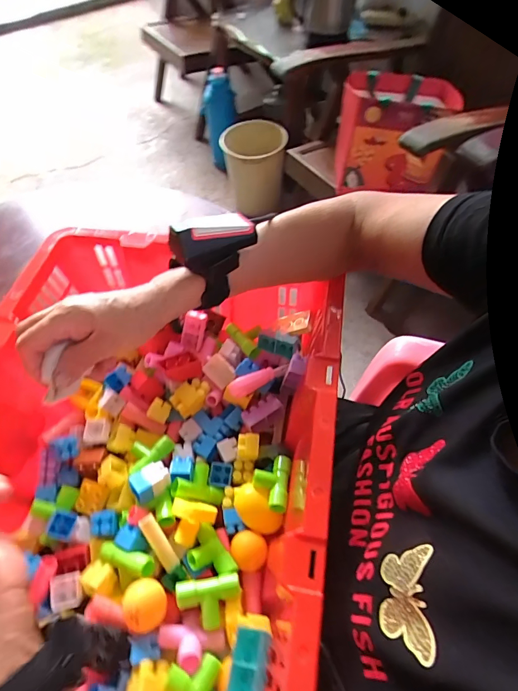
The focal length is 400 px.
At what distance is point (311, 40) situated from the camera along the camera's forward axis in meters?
1.209

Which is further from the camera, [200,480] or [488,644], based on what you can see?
[200,480]

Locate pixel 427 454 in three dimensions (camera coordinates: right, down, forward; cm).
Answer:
(11.4, 7.3, 26.9)

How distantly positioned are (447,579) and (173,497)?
0.913 ft

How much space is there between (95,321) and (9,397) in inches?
6.82

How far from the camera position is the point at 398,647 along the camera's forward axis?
22.3 centimetres

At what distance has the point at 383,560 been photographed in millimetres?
258

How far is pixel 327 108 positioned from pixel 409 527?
4.182 ft

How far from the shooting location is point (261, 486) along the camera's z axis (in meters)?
0.414

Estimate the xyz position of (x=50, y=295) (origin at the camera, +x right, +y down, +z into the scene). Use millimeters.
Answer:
(-241, -58, 461)

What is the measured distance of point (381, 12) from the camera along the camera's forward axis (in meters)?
1.188

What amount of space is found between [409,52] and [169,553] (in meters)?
1.304

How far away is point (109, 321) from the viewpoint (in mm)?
319

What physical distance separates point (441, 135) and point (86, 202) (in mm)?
1423

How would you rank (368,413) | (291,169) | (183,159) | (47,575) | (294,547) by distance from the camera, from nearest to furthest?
(294,547) → (47,575) → (368,413) → (291,169) → (183,159)

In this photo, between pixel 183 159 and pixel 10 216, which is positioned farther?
pixel 183 159

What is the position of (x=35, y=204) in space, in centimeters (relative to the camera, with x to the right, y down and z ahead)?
(-91.1, -57.4, 162.3)

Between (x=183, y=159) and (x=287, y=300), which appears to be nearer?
(x=287, y=300)

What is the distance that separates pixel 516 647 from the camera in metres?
0.164

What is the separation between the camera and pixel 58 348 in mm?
317

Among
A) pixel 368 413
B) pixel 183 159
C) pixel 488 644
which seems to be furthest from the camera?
pixel 183 159

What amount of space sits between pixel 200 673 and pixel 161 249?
41.2 centimetres

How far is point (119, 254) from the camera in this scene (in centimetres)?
48.8
